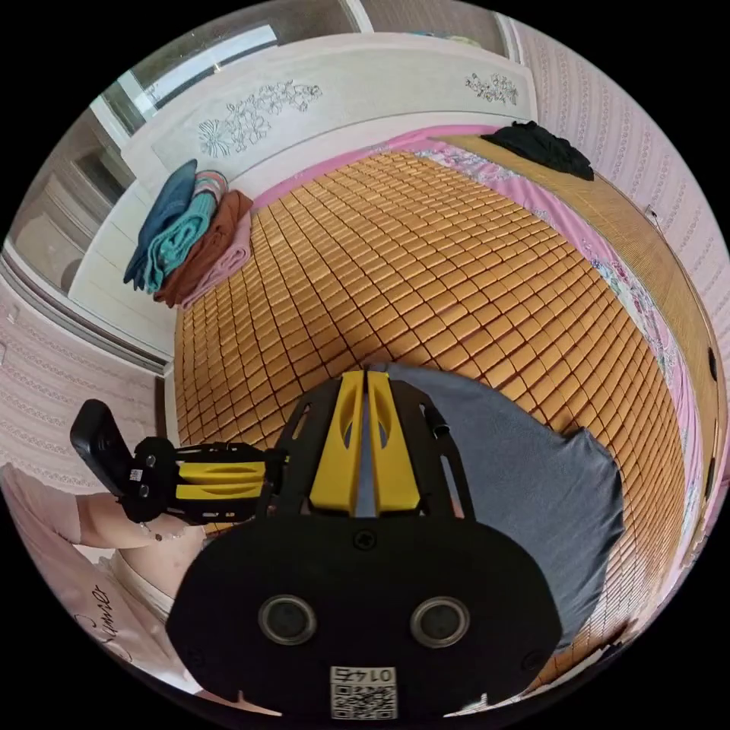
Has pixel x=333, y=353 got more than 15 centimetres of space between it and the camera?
Yes
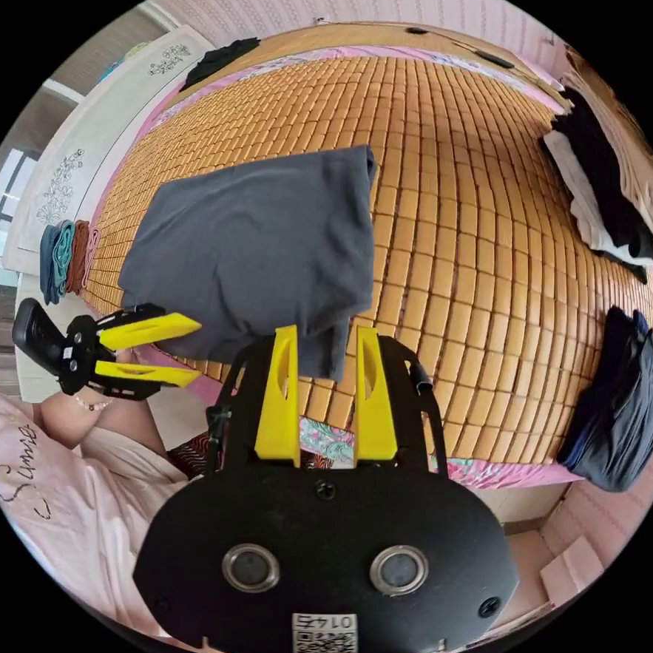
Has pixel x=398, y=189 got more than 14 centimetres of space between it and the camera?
Yes
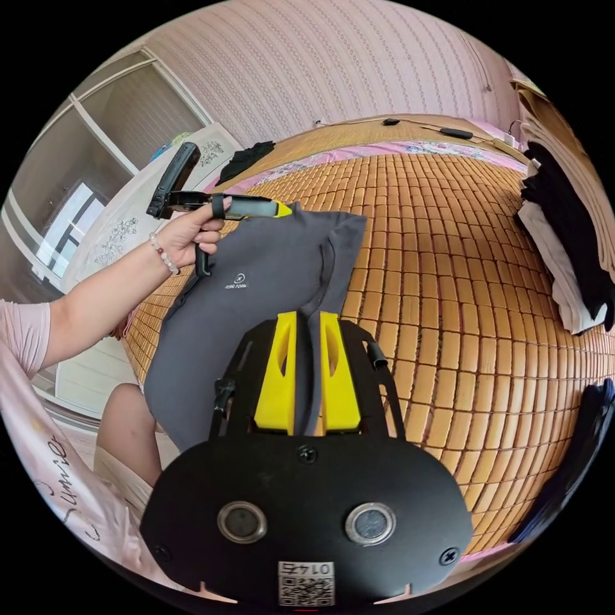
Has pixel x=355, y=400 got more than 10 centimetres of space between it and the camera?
No
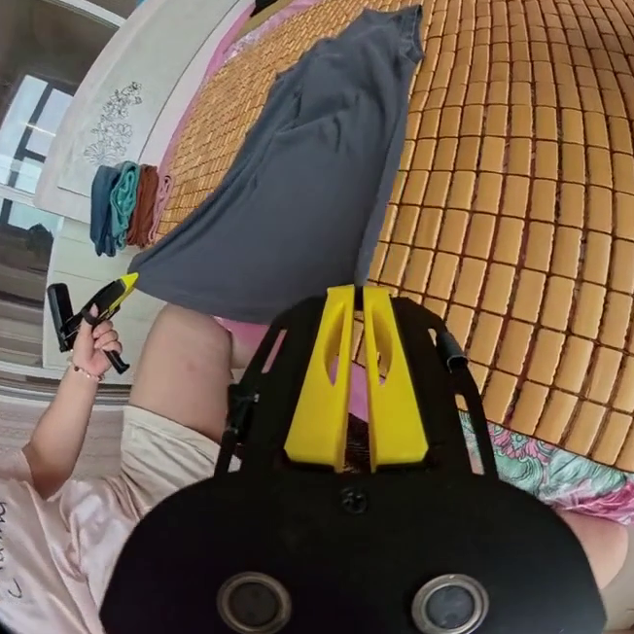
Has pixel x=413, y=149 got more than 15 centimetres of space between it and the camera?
Yes
